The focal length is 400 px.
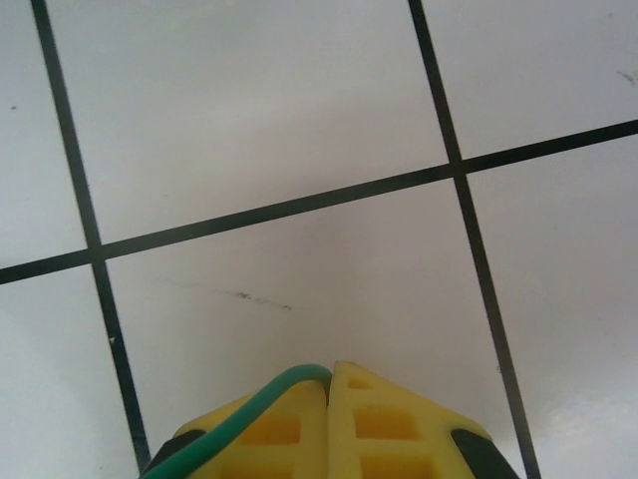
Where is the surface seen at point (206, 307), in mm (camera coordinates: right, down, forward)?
(-29, 17, 104)

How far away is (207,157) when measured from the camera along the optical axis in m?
0.10

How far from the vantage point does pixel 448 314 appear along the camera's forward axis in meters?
0.11

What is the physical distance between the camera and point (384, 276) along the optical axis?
0.11 metres

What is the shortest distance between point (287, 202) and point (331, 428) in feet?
0.20

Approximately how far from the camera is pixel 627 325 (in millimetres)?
109

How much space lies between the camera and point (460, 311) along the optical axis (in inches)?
4.20

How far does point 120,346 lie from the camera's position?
0.10 metres

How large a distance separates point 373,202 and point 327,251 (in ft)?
0.06

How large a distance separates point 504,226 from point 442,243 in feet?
0.06

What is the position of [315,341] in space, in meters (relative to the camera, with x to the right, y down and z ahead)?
(-0.001, 0.026, 0.105)

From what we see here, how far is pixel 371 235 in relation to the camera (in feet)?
0.35

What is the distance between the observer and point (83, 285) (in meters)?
0.10
